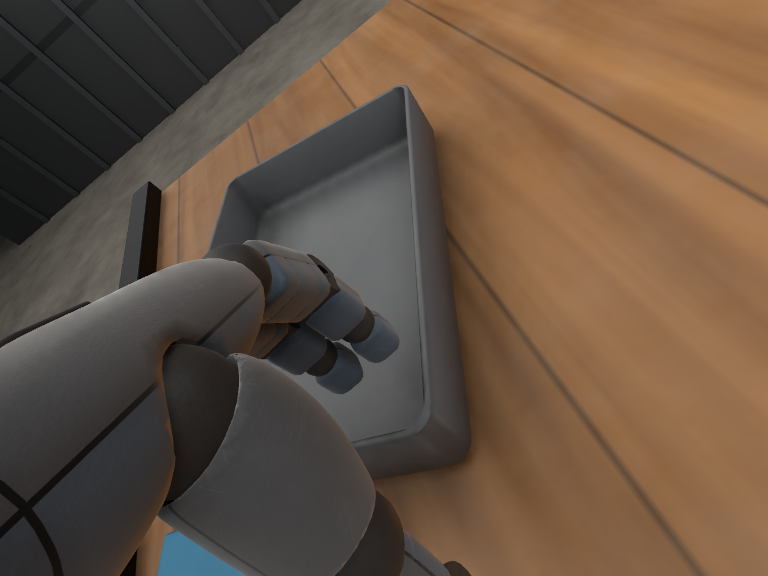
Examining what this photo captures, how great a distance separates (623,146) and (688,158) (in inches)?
1.18

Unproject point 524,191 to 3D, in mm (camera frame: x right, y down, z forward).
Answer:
(72, -49, 243)

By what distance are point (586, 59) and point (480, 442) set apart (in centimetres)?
22.5

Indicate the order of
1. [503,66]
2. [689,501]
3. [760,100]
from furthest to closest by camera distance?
[503,66]
[760,100]
[689,501]

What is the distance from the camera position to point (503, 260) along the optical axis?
0.742 ft

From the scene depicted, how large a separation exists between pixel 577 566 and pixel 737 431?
64 mm

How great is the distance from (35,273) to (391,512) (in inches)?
175.93

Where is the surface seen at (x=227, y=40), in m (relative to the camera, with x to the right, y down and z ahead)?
(-1.279, -2.022, 3.885)

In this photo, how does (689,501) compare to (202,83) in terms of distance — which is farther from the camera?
(202,83)

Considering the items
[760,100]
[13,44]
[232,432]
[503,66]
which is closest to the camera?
[232,432]

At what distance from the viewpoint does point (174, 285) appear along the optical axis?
0.08m

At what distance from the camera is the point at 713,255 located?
0.18 meters

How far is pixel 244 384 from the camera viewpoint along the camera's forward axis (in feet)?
0.23

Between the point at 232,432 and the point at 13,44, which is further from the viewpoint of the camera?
the point at 13,44

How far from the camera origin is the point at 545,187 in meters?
0.24

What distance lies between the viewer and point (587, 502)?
15.4 cm

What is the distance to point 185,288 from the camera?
84 millimetres

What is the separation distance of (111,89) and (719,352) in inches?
183.35

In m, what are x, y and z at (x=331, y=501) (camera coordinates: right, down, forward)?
(-0.008, 0.033, 0.074)

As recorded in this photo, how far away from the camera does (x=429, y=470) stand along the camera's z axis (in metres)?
0.19

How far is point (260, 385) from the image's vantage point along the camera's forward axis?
73mm

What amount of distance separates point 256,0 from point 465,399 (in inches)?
173.15
